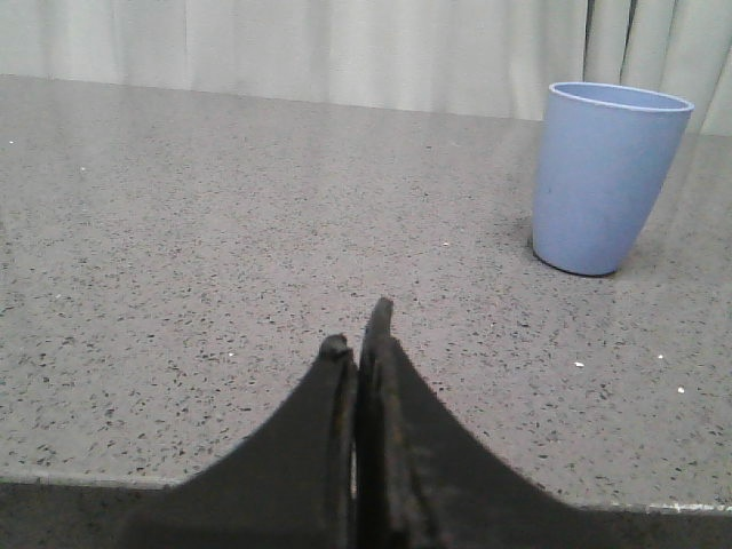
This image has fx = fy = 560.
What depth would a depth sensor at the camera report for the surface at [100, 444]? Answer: It's 19.8 centimetres away.
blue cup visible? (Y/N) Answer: Y
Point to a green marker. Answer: I don't see any green marker in this image.
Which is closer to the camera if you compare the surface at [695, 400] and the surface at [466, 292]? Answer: The surface at [695, 400], by the look of it.
